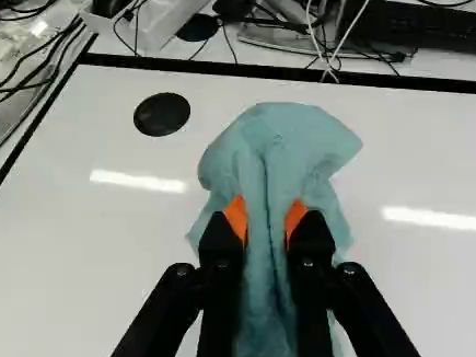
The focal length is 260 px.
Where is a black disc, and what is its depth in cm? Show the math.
Position in the image: (162, 113)
Edge pixels: (134, 114), (189, 114)
Span in the image = 189 - 134 = 55 px
Physical span ≈ 8.9 cm
Depth = focal length × physical span / span in the image = 260 × 8.9 / 55 = 42.1 cm
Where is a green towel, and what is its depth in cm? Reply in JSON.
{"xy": [279, 154], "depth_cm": 14.2}
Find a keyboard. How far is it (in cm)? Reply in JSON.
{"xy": [389, 22], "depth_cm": 49.5}
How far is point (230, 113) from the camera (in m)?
0.422
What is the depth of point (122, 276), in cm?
29.9
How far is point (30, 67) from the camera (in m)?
0.516
